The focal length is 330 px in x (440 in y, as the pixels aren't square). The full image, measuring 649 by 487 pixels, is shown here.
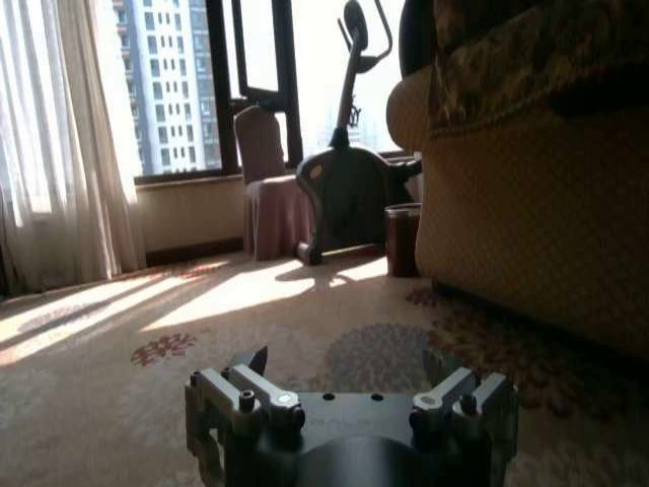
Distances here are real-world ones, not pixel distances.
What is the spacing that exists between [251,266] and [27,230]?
1.533 meters

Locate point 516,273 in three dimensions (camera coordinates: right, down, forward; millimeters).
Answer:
(544, 53, 947)

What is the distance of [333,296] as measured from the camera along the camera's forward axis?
146.7 centimetres

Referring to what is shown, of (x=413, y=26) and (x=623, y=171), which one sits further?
(x=413, y=26)

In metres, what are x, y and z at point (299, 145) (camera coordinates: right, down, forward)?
(-0.265, -0.714, 3.032)

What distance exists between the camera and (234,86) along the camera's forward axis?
2850 millimetres

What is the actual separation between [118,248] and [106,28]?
1.196 meters

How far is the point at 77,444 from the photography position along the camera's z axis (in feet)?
2.455

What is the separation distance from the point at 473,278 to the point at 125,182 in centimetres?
243.3

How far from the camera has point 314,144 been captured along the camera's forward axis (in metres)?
3.104

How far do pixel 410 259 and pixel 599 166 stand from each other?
0.885m

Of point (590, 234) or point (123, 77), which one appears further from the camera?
point (123, 77)

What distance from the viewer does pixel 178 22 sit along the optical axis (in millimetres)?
2661

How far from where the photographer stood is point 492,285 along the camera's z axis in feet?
3.378

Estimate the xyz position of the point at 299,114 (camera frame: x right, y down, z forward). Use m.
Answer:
(-0.268, -0.939, 3.057)

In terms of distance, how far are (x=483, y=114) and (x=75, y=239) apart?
2.619 m

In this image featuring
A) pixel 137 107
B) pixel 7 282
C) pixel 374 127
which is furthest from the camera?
pixel 374 127

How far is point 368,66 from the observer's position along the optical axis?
2247 millimetres

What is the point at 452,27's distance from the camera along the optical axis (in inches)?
43.01

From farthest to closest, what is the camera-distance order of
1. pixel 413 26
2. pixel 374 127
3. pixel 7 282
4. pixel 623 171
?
pixel 374 127
pixel 7 282
pixel 413 26
pixel 623 171

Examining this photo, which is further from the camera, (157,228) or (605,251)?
(157,228)

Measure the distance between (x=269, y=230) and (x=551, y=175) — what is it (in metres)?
1.791

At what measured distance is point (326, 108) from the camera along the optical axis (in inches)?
123.37
